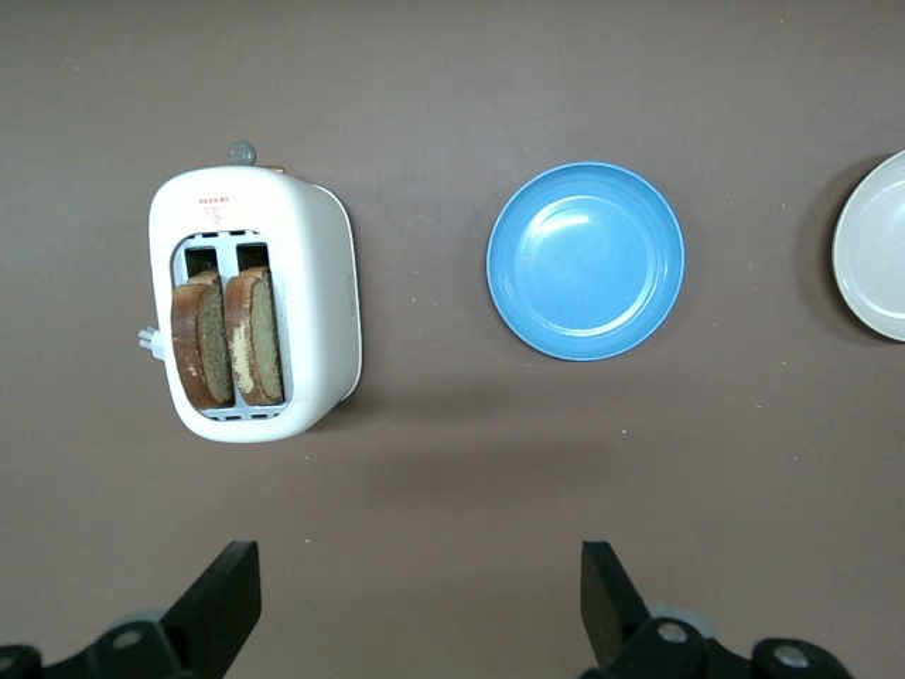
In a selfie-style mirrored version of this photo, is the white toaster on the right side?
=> yes
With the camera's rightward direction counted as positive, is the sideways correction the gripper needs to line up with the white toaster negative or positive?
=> negative
